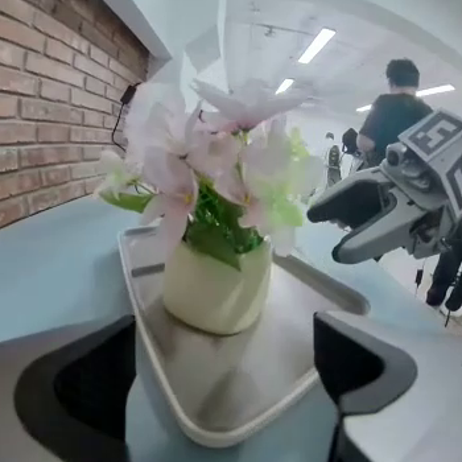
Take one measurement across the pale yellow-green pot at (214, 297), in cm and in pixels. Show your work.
Real span ≈ 9.3 cm
Opposite edges: (164, 288), (268, 288)
Span in the image = 268 - 164 = 104 px
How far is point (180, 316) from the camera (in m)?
0.170
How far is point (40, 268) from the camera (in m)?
0.220
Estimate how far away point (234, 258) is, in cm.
14.5
